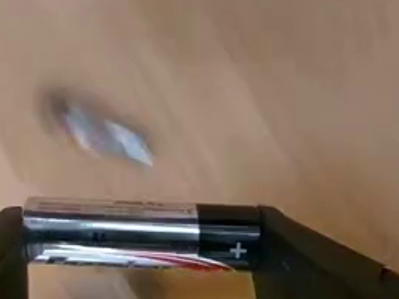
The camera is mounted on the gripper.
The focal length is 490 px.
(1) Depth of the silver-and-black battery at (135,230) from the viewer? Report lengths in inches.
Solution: roughly 3.7 in
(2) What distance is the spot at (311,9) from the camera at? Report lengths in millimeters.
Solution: roughly 164 mm
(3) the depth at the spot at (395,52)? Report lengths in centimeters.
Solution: roughly 16.9 cm
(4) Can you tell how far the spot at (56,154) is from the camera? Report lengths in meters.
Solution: roughly 0.186 m
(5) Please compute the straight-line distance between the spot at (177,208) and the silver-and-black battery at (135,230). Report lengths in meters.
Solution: roughly 0.010 m
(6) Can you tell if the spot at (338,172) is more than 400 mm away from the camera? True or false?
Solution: false
